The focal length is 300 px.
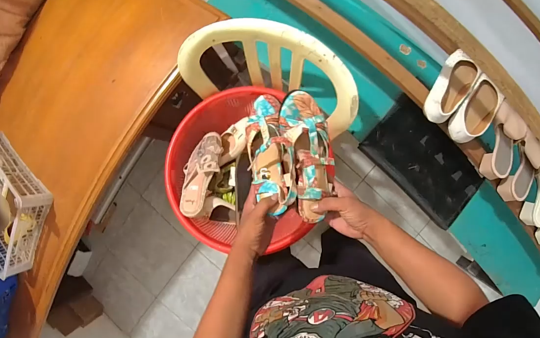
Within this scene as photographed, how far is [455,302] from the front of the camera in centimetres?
34.9

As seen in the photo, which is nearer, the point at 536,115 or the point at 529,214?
the point at 536,115

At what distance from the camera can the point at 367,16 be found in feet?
2.658

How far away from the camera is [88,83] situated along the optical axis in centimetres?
71.7

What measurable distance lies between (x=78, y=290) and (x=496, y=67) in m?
2.088

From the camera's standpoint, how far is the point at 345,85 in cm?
58.9

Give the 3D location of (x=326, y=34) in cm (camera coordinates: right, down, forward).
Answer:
(15.6, -39.1, 79.9)

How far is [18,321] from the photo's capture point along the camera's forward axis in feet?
2.475

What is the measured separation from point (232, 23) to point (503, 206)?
911 millimetres

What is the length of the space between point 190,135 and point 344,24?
1.653 ft

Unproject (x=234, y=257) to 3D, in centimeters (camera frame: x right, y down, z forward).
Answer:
(-6.0, 14.9, 49.4)

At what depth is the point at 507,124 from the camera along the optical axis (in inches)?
20.95

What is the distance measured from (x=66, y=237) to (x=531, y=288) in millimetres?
1531

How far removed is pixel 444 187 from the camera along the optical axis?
965mm

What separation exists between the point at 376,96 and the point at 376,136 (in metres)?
0.234

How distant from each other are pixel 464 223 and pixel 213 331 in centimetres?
75.8

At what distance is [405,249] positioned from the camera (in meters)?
0.435

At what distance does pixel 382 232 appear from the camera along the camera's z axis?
469mm

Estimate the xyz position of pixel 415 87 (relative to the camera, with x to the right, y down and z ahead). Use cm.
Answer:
(31.2, -18.5, 58.7)
